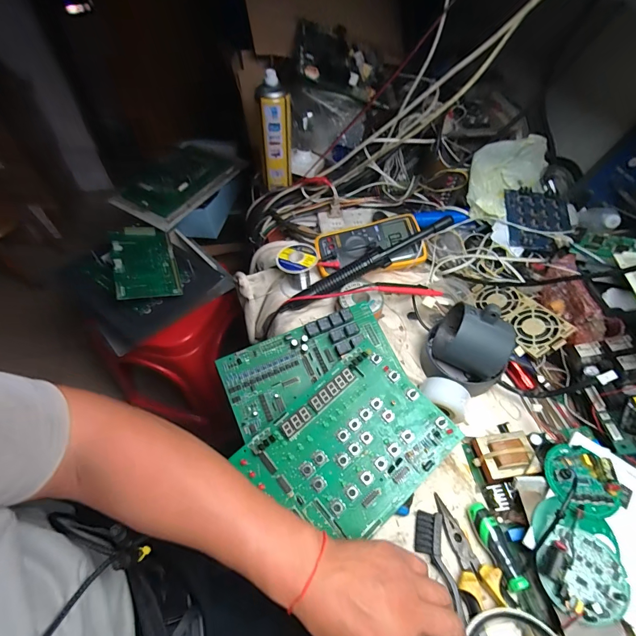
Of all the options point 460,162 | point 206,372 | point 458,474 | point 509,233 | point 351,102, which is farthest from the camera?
point 206,372

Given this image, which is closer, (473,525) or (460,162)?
(473,525)

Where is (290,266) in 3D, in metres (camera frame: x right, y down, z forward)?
(-0.042, -0.078, 0.532)

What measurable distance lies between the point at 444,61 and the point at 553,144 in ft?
0.945

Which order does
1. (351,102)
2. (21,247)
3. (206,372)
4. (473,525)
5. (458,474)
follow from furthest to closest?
1. (21,247)
2. (206,372)
3. (351,102)
4. (458,474)
5. (473,525)

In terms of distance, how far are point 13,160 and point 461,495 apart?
165.8 centimetres

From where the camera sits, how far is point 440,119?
24.91 inches

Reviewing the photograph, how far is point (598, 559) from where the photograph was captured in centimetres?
32.7

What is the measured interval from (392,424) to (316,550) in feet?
0.513

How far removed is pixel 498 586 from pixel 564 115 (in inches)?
30.48

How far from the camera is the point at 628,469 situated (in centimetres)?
37.1

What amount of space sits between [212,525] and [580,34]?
0.896m

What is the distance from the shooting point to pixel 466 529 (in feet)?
1.260

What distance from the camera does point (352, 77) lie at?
70.7 centimetres

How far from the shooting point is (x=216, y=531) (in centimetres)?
28.5

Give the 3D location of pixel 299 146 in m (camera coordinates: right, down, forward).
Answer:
(-0.040, -0.375, 0.771)

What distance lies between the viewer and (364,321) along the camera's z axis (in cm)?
50.3

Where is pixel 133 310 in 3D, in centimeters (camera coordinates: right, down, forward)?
(-36.9, -1.6, 70.5)

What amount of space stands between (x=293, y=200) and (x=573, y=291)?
488 mm

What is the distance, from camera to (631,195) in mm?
564

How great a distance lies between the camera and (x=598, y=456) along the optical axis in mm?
372

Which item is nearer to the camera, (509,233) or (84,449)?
(84,449)

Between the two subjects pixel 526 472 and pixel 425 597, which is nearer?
pixel 425 597
